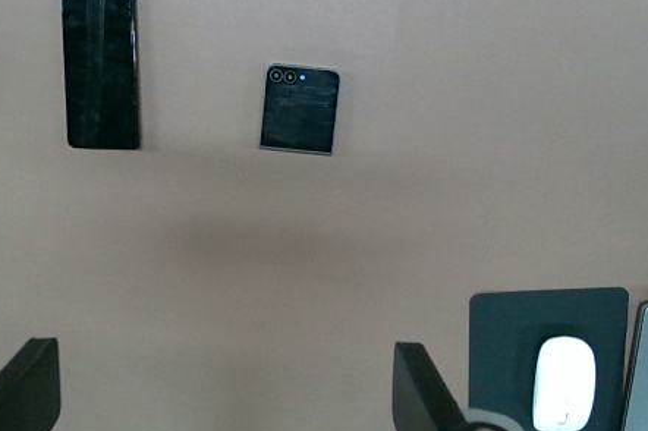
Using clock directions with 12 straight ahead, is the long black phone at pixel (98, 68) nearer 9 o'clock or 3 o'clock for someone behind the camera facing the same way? 9 o'clock
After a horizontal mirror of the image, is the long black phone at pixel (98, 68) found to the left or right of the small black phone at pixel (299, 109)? right
